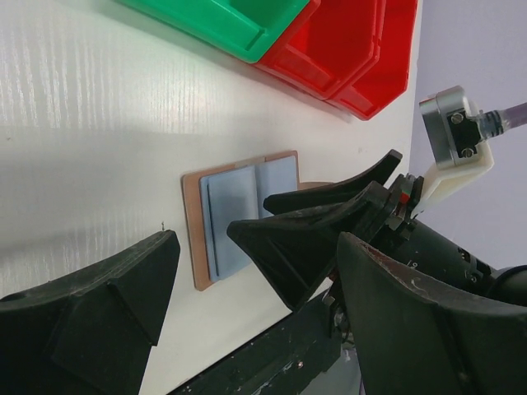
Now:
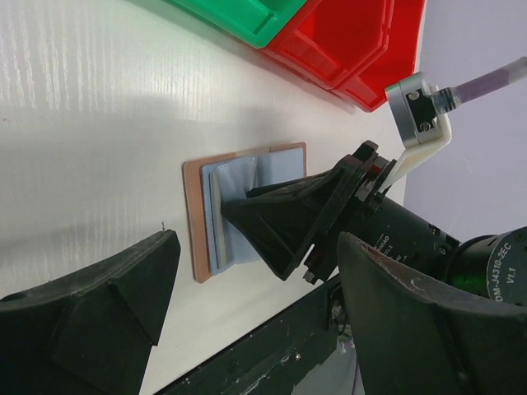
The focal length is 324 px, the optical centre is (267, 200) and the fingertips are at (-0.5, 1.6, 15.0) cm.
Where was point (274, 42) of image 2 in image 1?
[266, 57]
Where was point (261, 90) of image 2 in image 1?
[256, 103]
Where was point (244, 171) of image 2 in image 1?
[243, 181]
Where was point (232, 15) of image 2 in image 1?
[224, 33]
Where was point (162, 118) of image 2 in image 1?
[160, 132]
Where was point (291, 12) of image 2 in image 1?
[282, 28]
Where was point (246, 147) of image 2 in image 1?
[242, 158]
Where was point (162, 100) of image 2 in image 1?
[159, 116]
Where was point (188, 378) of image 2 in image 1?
[189, 386]
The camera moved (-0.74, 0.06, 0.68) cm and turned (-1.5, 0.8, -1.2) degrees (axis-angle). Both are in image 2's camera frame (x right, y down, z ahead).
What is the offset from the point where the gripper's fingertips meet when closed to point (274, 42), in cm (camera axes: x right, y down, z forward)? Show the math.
In image 1: (266, 57)
Lens distortion: small
Without the rotation = (266, 57) rotated by (1.5, -0.8, 1.2) degrees = (265, 47)
Shift in x = 265 - 274 = -9 px, too small to triangulate
Depth ≈ 25.3 cm
Right of the camera ≈ 0.6 cm
Down from the camera ≈ -12.5 cm
From the fingertips = (right, down, depth) - fingertips = (0.6, -12.5, 25.3) - (-0.5, 1.6, 15.0) = (1.1, -14.1, 10.3) cm
Would closing now pinch that exact spot? no
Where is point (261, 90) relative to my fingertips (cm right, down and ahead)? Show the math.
In image 1: (256, 103)
Lens distortion: small
Without the rotation = (256, 103) rotated by (1.5, -0.8, 1.2) degrees = (254, 93)
Shift in x = 254 - 261 = -7 px, too small to triangulate
Depth ≈ 30.3 cm
Right of the camera = (x - centre x) · depth / focal length = (261 - 267) · 30.3 / 324 = -0.6 cm
Down from the camera = (y - centre y) · depth / focal length = (90 - 200) · 30.3 / 324 = -10.3 cm
From the fingertips = (right, down, depth) - fingertips = (-0.6, -10.3, 30.3) - (-0.5, 1.6, 15.0) = (-0.1, -11.9, 15.3) cm
Would closing now pinch that exact spot? no
